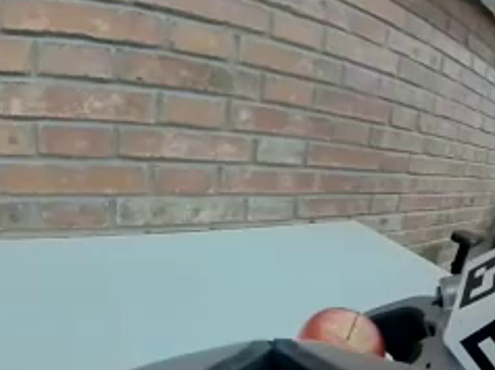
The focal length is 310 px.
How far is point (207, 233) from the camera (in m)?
0.567
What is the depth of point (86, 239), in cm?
46.0
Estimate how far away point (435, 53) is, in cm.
73.7
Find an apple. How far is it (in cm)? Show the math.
Pixel: (339, 333)
Opposite edges: (307, 320), (381, 337)
Span in the image = sqrt((381 - 307)**2 + (337 - 320)**2) = 76 px
Physical span ~ 6.3 cm
Depth = focal length * physical span / span in the image = 310 * 6.3 / 76 = 25.7 cm
